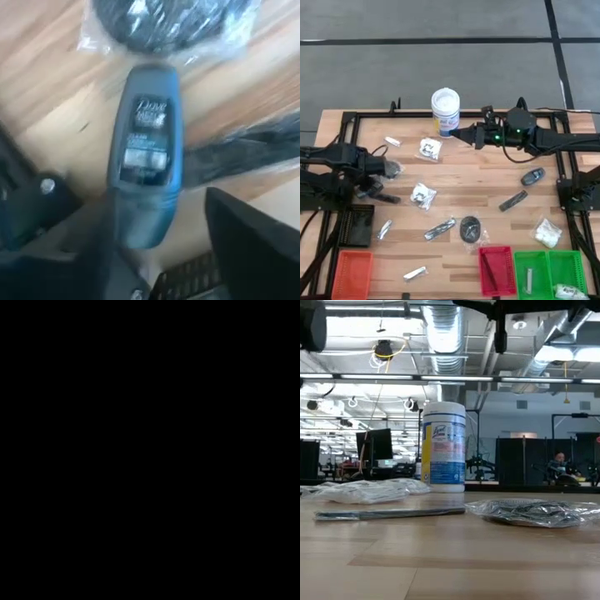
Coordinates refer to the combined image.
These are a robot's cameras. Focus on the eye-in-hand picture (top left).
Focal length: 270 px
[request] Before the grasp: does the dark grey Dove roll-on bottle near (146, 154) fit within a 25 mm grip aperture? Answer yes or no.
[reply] no
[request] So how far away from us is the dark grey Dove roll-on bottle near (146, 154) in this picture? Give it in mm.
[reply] 153 mm
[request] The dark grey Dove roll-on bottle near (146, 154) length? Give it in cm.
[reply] 11.4 cm
